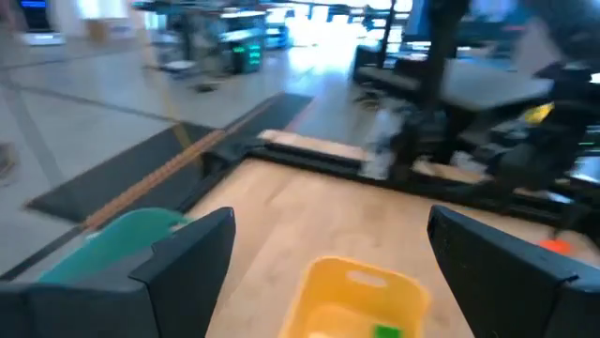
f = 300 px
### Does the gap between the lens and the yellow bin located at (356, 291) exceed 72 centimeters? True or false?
False.

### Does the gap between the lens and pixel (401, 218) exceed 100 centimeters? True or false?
False.

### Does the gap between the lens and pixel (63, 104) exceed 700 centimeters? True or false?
False.

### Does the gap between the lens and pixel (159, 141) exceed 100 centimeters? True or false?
True.

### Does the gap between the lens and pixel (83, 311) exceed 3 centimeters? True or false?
True.

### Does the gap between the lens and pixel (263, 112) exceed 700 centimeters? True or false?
False.

